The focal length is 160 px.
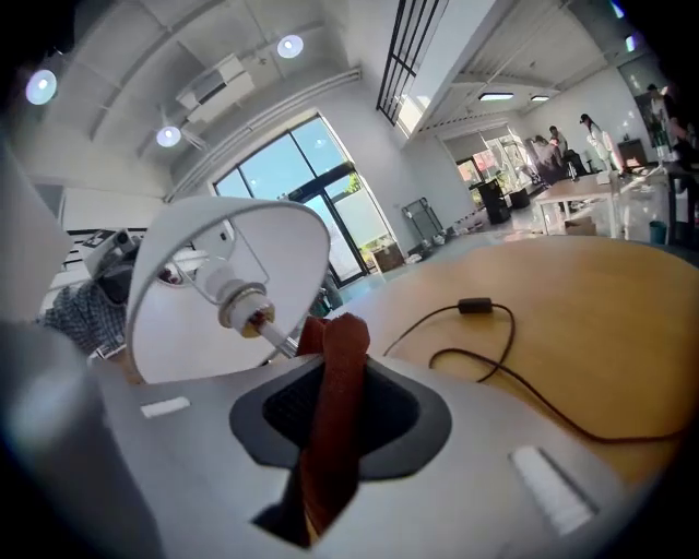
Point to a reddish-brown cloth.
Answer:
(333, 403)

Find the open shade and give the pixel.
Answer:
[206,337]

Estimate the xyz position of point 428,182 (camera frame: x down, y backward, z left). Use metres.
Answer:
(-2.078, -3.179, -1.793)

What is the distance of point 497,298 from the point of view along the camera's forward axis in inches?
9.08

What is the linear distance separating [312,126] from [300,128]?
30.9cm

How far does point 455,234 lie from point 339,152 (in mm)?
3255

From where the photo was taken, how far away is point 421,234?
3327mm

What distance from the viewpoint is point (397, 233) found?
11.222 feet

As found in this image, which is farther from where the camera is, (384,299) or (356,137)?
(356,137)

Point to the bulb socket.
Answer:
(235, 300)

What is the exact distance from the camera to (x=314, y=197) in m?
3.61

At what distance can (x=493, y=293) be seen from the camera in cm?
24.9

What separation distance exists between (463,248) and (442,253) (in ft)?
1.19

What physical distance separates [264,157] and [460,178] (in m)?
4.80

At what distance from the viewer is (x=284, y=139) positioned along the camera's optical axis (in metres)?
3.30

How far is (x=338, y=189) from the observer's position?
3.57m

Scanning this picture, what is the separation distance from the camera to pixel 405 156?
3.10 m

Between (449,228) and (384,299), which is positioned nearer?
(384,299)

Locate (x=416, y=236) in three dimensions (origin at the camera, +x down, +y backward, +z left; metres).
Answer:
(-0.864, -3.380, -1.487)
